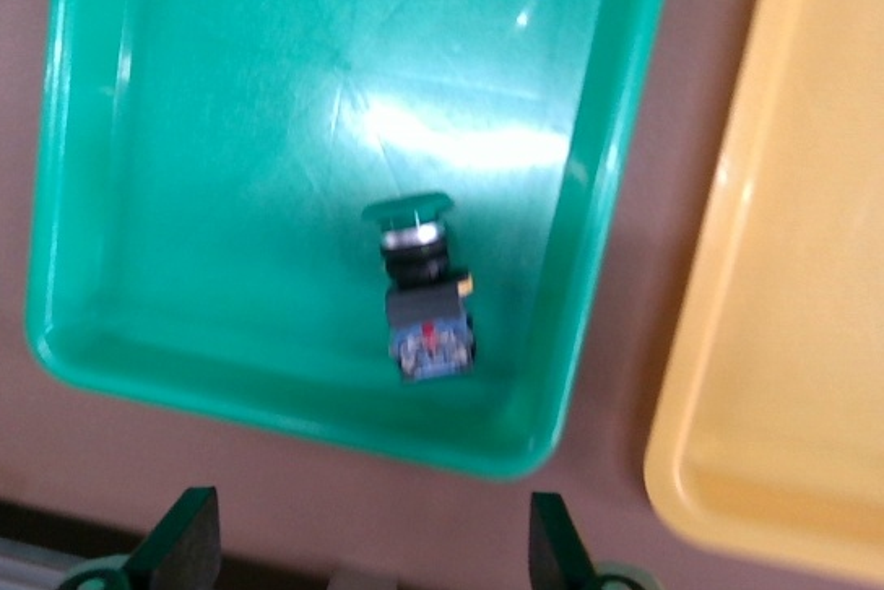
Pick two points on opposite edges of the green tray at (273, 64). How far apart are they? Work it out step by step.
Actual span: about 25.1 cm
Edge pixels: (41, 142), (616, 188)
Span in the image = sqrt((616 - 41)^2 + (188 - 142)^2) = 577 px
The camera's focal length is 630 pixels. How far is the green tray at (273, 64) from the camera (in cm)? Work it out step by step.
Distance = focal length * actual span / span in the image = 630 * 25.1 / 577 = 27.4 cm
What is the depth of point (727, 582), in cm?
30.6
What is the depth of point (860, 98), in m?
0.263
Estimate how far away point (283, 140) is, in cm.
29.1
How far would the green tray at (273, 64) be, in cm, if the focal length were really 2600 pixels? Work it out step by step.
Distance = focal length * actual span / span in the image = 2600 * 25.1 / 577 = 113.1 cm
